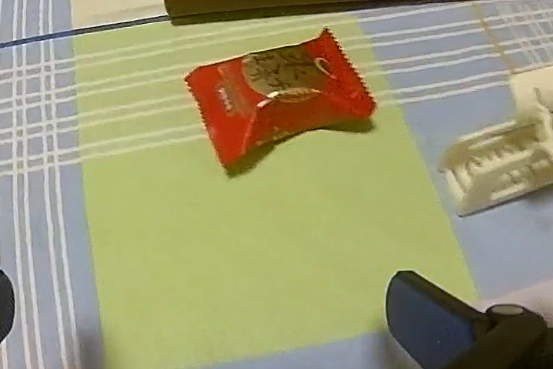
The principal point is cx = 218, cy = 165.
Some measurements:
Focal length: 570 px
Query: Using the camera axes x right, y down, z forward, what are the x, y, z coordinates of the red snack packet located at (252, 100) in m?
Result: 0.020, -0.015, 0.230
